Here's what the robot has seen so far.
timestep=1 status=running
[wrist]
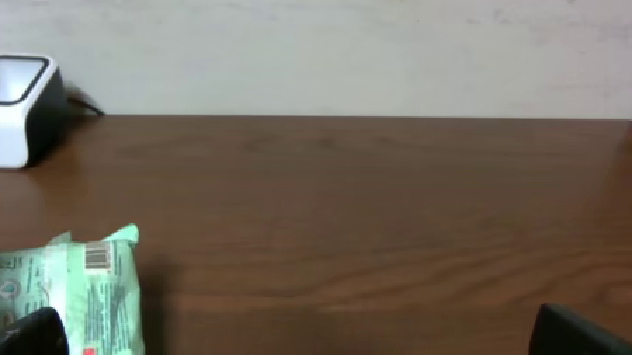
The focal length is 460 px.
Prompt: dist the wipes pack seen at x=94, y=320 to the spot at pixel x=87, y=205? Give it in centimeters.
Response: roughly 20.8 centimetres

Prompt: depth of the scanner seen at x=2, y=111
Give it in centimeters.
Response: roughly 43.2 centimetres

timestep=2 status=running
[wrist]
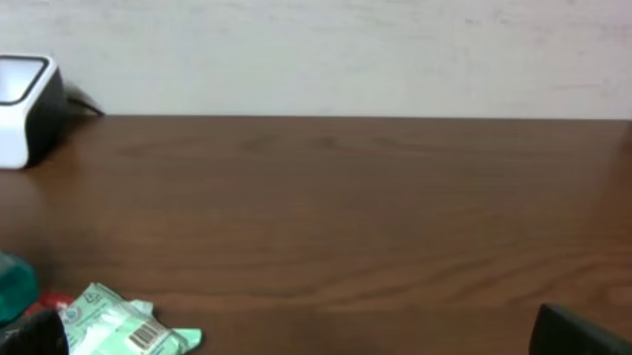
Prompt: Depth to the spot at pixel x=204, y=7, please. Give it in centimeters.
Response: roughly 53.0 centimetres

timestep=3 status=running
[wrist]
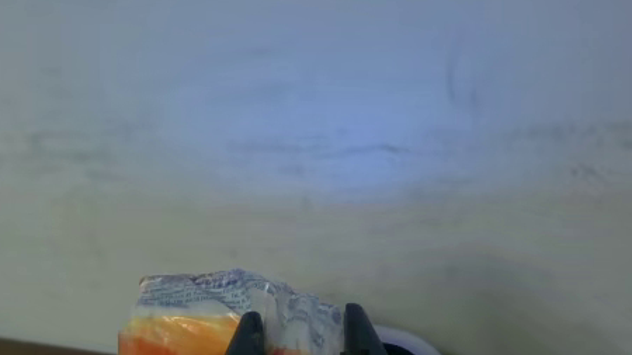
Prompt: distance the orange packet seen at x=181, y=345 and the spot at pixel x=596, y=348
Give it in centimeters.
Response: roughly 16.8 centimetres

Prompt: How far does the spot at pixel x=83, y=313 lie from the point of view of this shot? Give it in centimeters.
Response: roughly 26.1 centimetres

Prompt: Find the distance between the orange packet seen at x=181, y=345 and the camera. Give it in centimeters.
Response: roughly 9.3 centimetres

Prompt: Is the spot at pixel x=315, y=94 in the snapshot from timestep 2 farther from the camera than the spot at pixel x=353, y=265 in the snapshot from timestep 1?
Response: yep

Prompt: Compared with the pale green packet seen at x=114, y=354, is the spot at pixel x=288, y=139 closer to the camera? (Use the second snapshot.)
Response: nope

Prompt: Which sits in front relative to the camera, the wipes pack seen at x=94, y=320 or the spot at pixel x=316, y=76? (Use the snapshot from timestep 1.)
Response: the wipes pack seen at x=94, y=320

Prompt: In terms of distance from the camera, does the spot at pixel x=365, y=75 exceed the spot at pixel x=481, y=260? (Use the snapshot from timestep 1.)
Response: yep

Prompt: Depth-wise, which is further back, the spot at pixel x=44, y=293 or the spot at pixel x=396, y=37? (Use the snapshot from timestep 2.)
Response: the spot at pixel x=396, y=37

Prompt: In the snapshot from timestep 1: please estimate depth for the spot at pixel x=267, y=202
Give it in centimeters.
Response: roughly 42.9 centimetres

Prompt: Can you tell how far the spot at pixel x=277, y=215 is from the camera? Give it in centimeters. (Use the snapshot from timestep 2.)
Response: roughly 41.4 centimetres

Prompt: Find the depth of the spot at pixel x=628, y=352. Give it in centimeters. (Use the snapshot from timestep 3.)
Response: roughly 18.0 centimetres

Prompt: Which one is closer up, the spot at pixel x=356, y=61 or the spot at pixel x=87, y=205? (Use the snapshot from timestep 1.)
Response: the spot at pixel x=87, y=205

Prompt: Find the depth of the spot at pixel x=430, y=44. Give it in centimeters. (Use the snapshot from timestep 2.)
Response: roughly 58.0 centimetres

